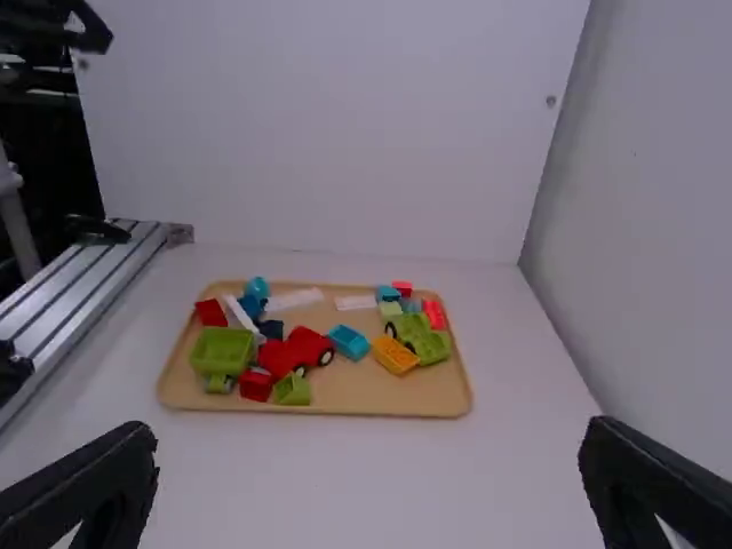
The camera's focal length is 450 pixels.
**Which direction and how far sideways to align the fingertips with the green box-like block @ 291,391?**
left: 3.5 inches

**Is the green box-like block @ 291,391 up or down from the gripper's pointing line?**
down

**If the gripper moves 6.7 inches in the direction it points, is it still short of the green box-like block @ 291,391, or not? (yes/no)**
yes

